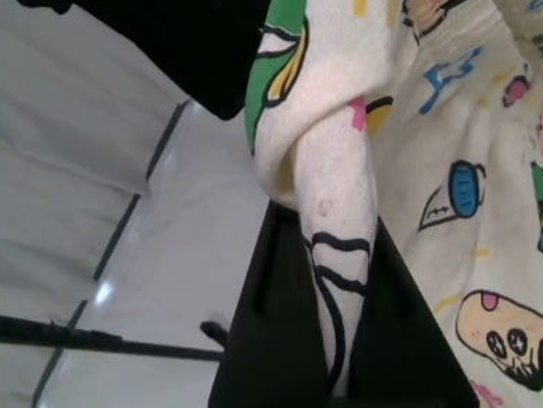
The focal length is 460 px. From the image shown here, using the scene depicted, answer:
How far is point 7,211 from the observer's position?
140.0cm

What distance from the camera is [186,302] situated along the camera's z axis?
1.416 m

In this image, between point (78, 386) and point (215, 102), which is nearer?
point (215, 102)

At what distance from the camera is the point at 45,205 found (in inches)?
58.30

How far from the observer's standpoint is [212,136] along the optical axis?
1.616 m

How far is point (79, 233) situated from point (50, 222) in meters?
0.109

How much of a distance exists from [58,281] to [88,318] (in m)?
0.179

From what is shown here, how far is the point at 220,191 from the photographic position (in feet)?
4.933

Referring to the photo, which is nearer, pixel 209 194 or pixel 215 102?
pixel 215 102

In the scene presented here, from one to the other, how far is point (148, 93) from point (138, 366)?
36.21 inches

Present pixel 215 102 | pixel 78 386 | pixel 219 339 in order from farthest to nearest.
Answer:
pixel 78 386 > pixel 219 339 > pixel 215 102

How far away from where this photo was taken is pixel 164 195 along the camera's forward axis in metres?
1.630

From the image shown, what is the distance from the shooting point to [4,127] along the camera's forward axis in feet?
4.345

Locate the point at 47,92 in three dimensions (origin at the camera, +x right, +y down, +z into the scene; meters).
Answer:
(-0.688, -0.343, 1.397)

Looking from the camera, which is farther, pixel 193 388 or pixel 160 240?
pixel 160 240

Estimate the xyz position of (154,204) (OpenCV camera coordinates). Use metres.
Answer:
(-0.416, 0.000, 1.641)

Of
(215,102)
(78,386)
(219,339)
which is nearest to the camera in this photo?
(215,102)

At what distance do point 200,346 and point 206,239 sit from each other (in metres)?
0.325

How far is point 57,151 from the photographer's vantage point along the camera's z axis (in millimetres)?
1434

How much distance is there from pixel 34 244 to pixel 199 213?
53.8 cm

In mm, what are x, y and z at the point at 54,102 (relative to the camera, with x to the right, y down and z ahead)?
(-676, -317, 1418)

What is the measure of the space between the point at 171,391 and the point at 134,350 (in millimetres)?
530

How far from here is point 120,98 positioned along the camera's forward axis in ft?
5.180
